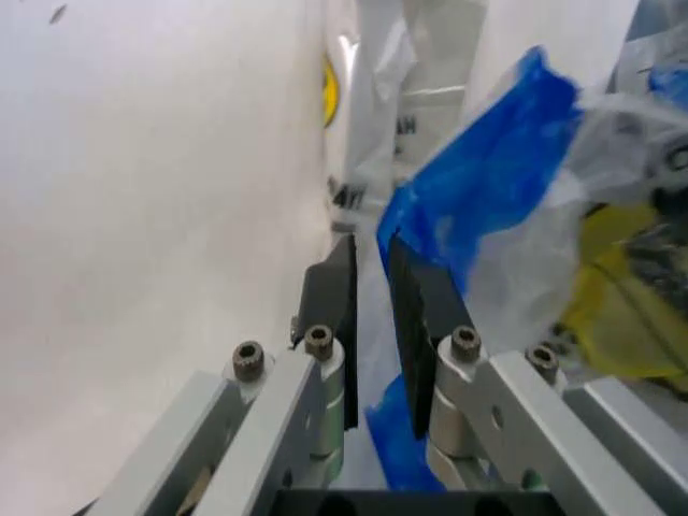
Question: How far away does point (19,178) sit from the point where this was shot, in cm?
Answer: Point (19,178) sits about 25.1 centimetres away.

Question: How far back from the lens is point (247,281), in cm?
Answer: Depth: 40.3 centimetres.

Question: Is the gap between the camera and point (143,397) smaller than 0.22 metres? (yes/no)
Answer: no

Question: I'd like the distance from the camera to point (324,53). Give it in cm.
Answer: Looks like 32.4 centimetres.

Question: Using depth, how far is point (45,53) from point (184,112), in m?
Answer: About 0.089 metres apart.

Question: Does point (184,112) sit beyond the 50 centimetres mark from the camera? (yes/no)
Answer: no

